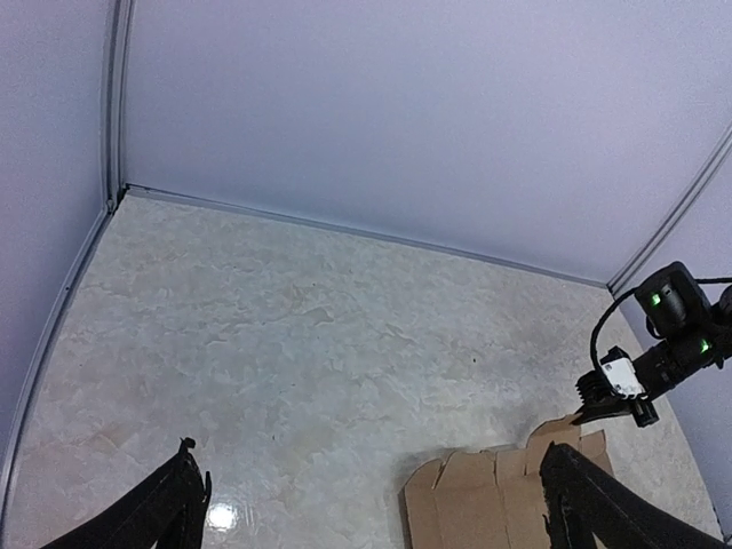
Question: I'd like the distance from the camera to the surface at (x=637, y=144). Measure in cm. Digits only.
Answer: 66.2

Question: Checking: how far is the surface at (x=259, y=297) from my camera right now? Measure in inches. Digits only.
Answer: 21.0

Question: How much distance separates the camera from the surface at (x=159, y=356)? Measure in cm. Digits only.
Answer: 41.8

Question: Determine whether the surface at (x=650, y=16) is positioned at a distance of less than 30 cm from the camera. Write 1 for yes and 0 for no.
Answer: 0

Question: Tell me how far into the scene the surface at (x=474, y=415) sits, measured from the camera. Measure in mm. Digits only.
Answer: 515

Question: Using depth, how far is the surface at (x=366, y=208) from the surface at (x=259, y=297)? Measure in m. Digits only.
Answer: 0.271

